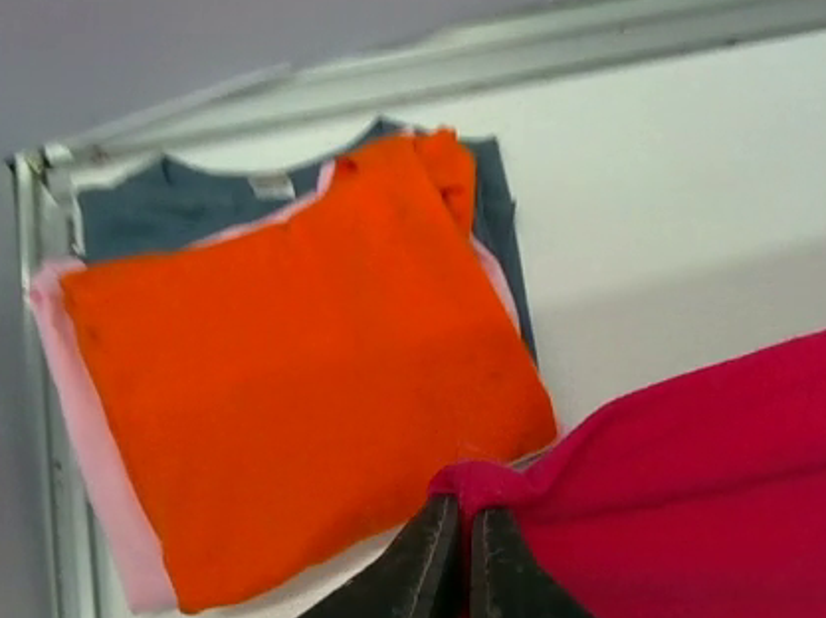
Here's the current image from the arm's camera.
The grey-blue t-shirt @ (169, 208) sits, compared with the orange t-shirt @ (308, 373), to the left in the photo.
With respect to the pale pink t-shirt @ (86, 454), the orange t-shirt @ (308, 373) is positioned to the right in the frame.
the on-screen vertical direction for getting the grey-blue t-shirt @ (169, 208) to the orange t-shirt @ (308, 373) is down
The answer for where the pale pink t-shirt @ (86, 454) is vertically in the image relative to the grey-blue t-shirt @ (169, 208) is down.
